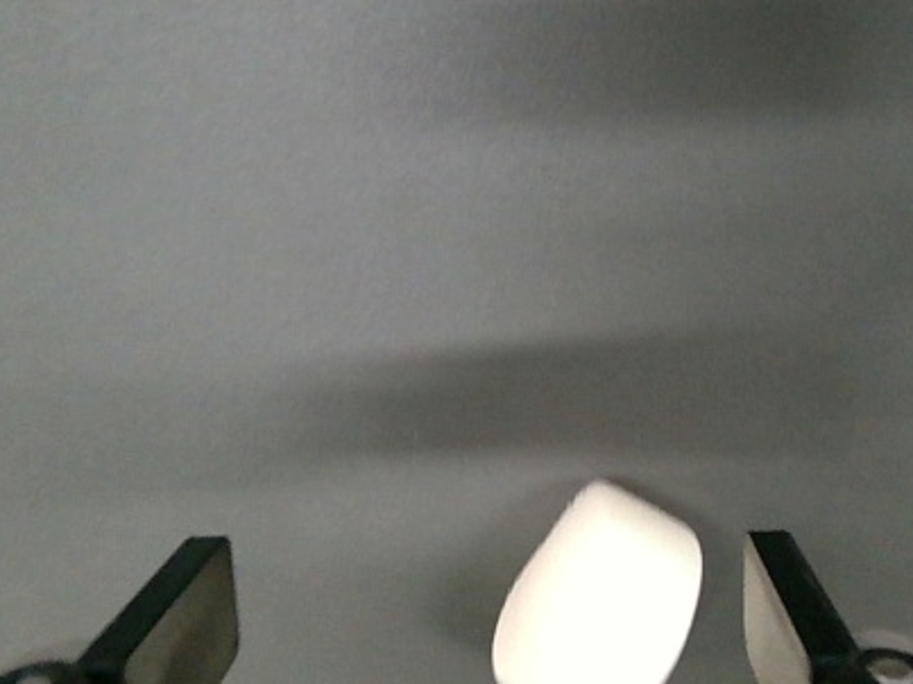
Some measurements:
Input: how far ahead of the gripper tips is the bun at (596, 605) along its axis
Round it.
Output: 5 centimeters
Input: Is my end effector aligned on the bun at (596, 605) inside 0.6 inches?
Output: No
